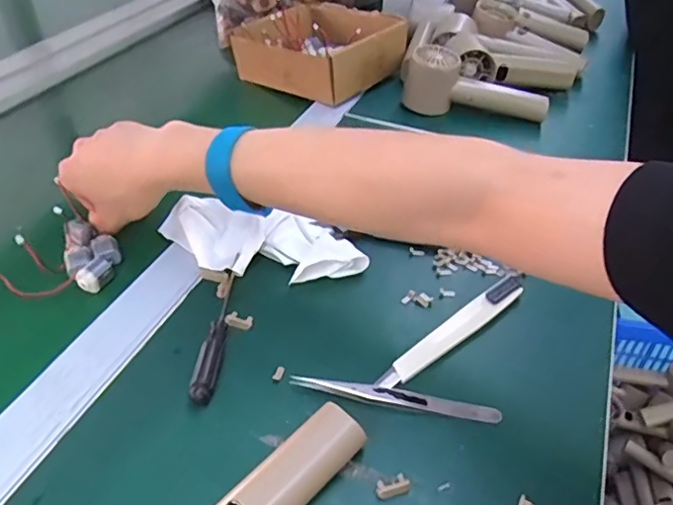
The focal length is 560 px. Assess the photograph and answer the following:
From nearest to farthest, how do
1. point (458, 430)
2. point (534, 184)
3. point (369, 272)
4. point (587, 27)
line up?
point (534, 184) → point (458, 430) → point (369, 272) → point (587, 27)

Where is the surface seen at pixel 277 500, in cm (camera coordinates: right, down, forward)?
(-3.0, 12.8, 28.3)

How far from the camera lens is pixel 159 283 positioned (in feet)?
1.400

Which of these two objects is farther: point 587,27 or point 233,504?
point 587,27

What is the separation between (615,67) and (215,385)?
0.672m

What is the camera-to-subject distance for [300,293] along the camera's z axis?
1.373 ft

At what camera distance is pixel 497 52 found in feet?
2.129

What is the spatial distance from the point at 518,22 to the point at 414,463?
604mm

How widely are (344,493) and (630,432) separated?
0.799 metres

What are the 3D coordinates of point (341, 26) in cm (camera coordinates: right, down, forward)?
(0.7, -28.6, 71.8)

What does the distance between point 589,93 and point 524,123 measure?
0.403ft

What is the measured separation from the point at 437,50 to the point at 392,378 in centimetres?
39.4

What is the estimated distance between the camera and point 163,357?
373 mm

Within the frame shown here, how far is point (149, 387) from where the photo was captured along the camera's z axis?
1.164 feet

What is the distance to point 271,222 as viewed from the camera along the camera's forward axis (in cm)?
43.9

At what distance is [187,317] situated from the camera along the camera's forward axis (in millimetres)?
395

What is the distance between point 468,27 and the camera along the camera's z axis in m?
0.670

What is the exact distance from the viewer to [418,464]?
1.036 feet

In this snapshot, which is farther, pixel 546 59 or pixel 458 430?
pixel 546 59

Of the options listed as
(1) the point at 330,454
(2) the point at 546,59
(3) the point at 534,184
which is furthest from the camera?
(2) the point at 546,59

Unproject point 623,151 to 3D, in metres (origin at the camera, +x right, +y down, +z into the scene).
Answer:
(0.312, -0.109, 0.593)

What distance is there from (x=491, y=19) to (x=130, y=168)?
504 millimetres

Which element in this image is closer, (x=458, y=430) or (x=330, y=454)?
(x=330, y=454)
